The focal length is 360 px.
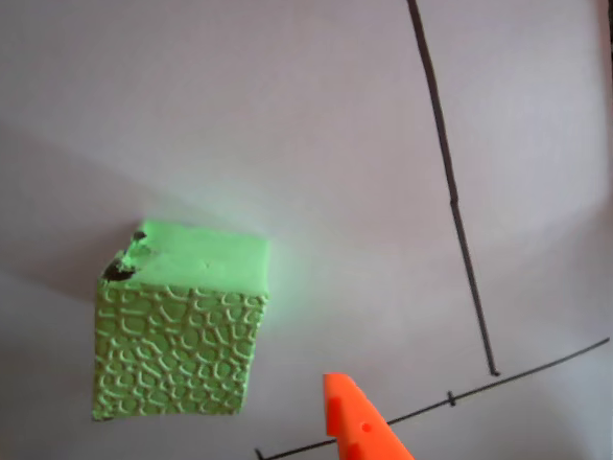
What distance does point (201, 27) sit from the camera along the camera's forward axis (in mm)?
87

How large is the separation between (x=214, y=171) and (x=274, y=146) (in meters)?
0.02

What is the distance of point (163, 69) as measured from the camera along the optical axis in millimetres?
88

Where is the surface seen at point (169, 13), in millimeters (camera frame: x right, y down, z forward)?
(-32, -50, 85)

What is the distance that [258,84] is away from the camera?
9.3cm

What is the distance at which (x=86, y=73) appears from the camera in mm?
86

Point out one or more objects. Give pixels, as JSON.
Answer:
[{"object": "cube", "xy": [178, 328]}]

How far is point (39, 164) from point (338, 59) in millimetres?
80

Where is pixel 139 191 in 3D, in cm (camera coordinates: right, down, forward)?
(-4.4, -1.0, 9.7)

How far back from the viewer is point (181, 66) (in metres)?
0.09

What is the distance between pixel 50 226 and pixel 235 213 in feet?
0.15

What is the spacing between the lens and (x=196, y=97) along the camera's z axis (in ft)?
0.30

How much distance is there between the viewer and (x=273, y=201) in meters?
0.10

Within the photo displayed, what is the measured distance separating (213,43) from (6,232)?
72 millimetres

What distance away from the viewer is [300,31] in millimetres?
91
